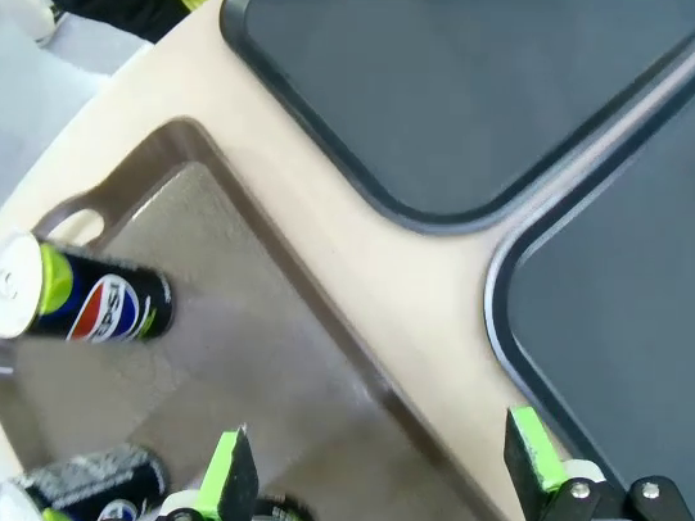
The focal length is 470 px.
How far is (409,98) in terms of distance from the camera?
0.270 m

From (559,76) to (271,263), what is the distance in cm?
21.2

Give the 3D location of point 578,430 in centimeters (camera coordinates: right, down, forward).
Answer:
(13.0, 9.5, 22.8)

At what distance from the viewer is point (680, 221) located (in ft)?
0.751

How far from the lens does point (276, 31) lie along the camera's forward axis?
294 millimetres

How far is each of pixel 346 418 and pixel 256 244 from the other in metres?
0.116

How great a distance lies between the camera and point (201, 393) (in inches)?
10.81

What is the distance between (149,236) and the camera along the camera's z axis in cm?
29.6

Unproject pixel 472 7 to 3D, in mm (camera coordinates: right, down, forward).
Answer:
(80, -169, 270)

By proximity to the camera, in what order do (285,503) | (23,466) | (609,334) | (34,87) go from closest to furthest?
(609,334) < (285,503) < (23,466) < (34,87)

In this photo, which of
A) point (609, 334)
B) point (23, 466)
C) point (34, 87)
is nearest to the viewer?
point (609, 334)

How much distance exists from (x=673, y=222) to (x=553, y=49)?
0.431 ft

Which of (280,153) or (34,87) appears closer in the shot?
(280,153)

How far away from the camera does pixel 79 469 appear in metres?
0.212

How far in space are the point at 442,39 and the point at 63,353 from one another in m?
0.347

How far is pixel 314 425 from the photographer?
259 mm

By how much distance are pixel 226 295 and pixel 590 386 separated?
0.725 ft

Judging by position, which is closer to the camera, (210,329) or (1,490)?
(1,490)

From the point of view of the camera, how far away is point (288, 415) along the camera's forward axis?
262mm

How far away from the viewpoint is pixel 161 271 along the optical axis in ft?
0.953

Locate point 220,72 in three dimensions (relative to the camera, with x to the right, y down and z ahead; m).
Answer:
(-0.091, -0.134, 0.305)

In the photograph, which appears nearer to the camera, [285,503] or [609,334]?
[609,334]

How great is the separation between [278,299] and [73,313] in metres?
0.118
